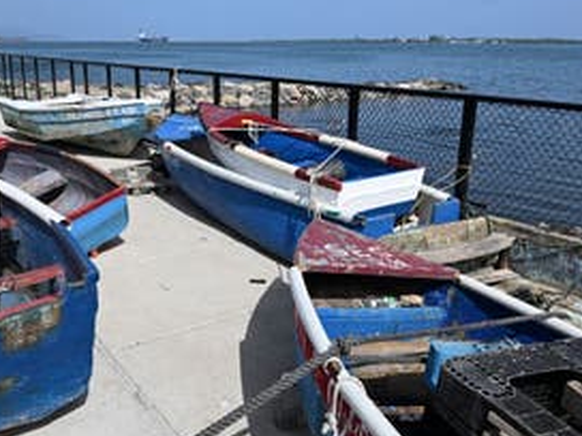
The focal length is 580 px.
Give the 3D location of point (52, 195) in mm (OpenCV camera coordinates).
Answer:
(-2345, -227, 5517)

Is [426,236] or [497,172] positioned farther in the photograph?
[497,172]

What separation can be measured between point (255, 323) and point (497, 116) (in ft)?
16.3

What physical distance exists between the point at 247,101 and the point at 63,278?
73.2 feet

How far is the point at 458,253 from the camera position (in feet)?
13.6

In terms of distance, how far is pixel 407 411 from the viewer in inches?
107

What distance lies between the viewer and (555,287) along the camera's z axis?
425cm

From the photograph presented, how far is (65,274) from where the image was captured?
3.23 m

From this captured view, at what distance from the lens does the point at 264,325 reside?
4.02 meters

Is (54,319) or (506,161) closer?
(54,319)

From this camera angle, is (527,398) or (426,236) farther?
(426,236)

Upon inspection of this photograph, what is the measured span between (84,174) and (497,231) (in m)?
3.68

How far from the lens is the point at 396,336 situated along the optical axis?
9.06 feet

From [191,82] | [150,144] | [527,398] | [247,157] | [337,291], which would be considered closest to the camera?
[527,398]

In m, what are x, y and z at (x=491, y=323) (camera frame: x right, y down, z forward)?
(0.87, 0.46, 2.62)

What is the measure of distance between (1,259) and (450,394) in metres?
3.48

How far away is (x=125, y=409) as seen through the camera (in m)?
3.10

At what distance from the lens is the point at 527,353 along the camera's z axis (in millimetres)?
2154

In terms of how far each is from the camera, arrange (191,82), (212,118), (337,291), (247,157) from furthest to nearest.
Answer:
(191,82)
(212,118)
(247,157)
(337,291)

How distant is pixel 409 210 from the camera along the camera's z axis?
517 cm

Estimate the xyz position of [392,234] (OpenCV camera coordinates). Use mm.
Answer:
(761, 113, 4505)

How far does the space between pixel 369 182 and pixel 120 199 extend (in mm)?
2144

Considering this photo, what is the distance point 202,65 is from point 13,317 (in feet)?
192
